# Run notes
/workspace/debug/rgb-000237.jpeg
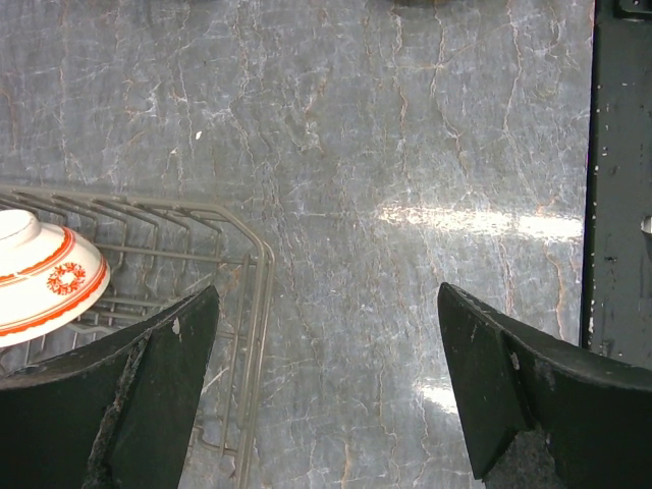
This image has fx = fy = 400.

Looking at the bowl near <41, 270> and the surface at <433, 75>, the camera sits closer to the bowl near <41, 270>.
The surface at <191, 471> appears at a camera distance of 33.0 cm.
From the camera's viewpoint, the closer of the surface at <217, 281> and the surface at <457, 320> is the surface at <457, 320>.
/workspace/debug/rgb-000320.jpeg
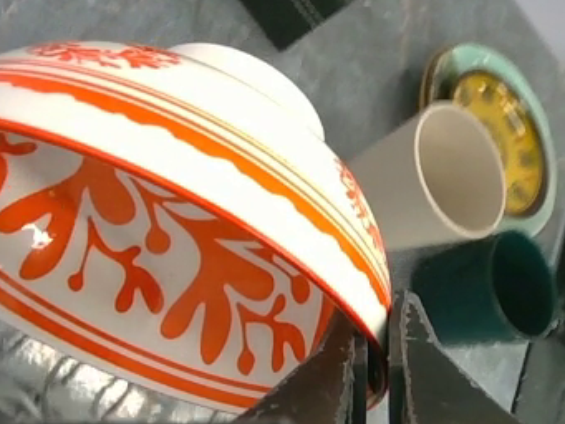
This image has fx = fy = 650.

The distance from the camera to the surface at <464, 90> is 59.0 cm.
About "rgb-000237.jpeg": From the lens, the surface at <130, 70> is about 38.1 cm away.
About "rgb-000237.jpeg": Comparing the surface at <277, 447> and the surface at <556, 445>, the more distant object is the surface at <277, 447>.
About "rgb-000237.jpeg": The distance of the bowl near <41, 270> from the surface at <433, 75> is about 35.3 cm.
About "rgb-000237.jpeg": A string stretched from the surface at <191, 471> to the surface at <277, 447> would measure 7.5 cm.
